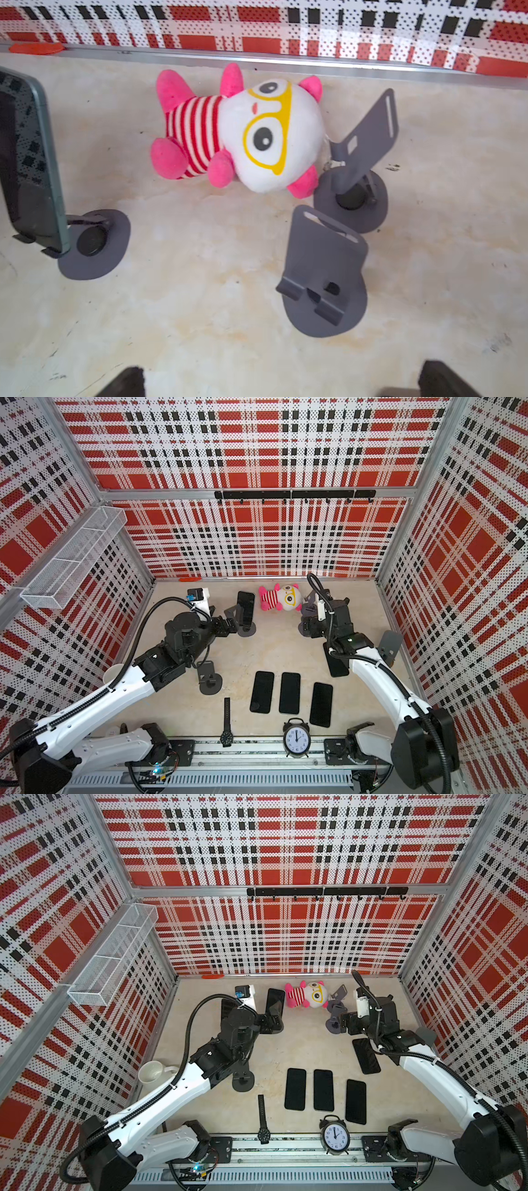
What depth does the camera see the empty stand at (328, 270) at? ~0.227 m.
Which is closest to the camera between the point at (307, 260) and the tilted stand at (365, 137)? The point at (307, 260).
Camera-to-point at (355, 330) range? ~0.274 m.
